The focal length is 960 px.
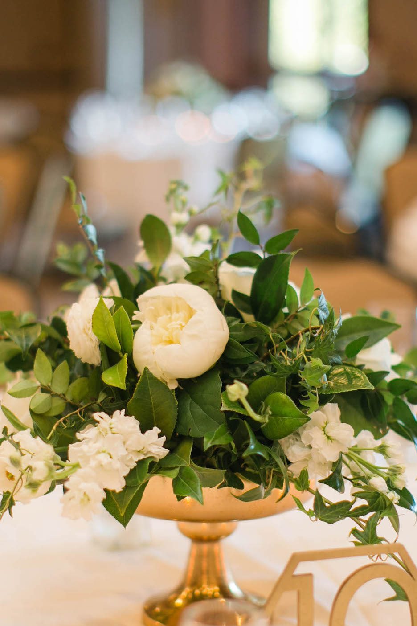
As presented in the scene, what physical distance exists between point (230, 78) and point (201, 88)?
2.33 meters

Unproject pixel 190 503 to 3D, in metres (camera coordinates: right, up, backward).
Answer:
(-0.02, -0.19, -0.94)

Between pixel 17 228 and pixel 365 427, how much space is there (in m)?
5.96

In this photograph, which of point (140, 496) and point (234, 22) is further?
point (234, 22)

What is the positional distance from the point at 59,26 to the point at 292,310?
10930mm

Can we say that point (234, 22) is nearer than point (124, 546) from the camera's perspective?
No

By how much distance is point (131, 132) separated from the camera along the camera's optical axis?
24.1ft

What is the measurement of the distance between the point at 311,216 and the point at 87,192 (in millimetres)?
3997

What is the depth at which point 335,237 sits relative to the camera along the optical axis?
2.58 m

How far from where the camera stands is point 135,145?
7127 millimetres

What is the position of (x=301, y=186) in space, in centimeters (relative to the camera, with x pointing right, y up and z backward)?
(66, 89, -690)

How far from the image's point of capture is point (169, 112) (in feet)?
26.6

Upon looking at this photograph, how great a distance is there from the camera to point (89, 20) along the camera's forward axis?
36.4 ft

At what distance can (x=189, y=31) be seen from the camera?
35.6ft

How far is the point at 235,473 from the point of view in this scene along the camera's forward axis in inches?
35.6

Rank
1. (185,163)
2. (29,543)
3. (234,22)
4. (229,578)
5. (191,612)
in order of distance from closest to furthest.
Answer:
(191,612) → (229,578) → (29,543) → (185,163) → (234,22)

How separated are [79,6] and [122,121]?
3.83m

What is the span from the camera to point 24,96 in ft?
36.5

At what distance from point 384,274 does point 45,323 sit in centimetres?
154

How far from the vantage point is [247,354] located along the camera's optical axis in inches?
35.9

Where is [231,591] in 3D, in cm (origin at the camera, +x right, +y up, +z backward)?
(3, -31, -105)

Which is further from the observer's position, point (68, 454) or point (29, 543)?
point (29, 543)

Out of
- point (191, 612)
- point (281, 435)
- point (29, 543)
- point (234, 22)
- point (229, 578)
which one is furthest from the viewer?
point (234, 22)
